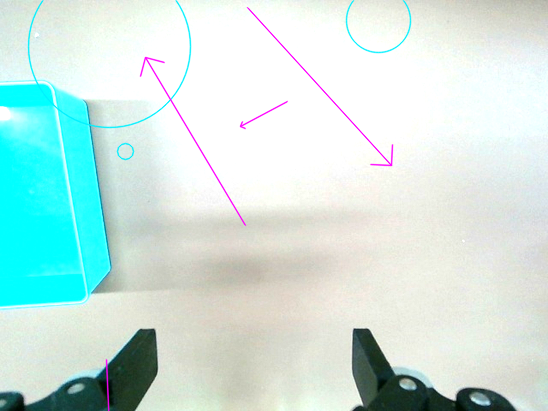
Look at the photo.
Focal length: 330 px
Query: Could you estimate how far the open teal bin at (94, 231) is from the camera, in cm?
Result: 53.7
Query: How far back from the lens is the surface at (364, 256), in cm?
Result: 62.4
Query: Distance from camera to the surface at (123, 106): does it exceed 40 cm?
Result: yes
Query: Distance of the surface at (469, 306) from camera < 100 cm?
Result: yes
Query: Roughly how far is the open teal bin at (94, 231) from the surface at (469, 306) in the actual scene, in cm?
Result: 71.0
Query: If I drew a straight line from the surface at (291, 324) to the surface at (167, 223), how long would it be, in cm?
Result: 30.5
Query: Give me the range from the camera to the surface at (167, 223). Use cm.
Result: 59.1
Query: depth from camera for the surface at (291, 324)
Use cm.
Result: 64.5
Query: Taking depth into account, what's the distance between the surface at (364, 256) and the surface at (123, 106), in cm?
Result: 49.8
